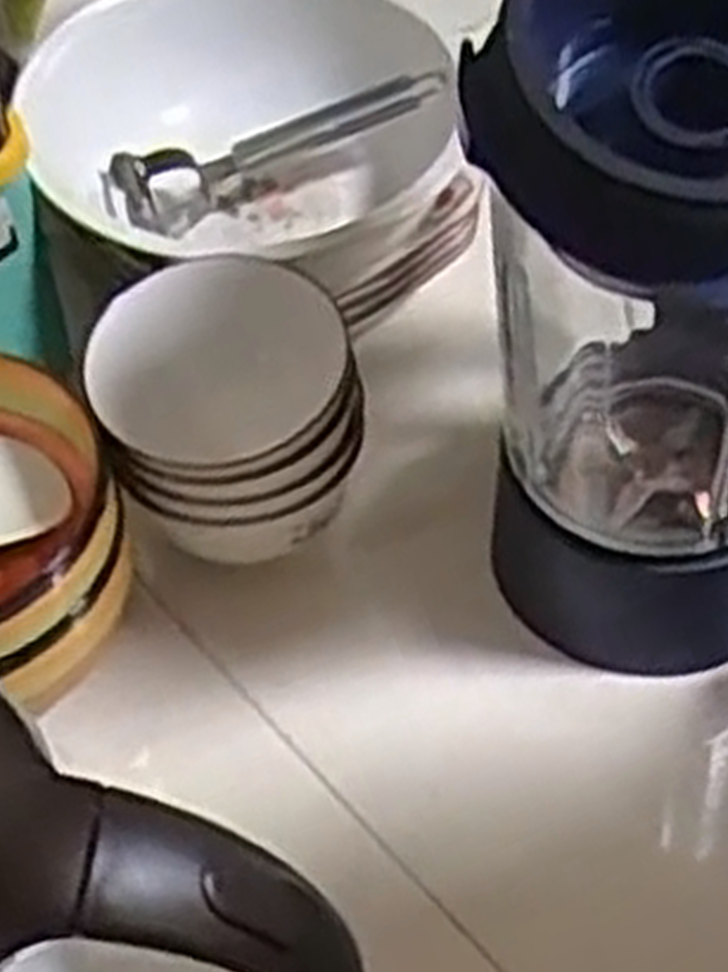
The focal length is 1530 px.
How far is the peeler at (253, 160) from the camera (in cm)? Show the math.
Opposite edges: (103, 185), (451, 88)
True span ≈ 18.5 cm
Span in the image = √((451 - 103)² + (185 - 88)²) = 361 px
Depth = focal length × true span / span in the image = 1530 × 18.5 / 361 = 78.4 cm
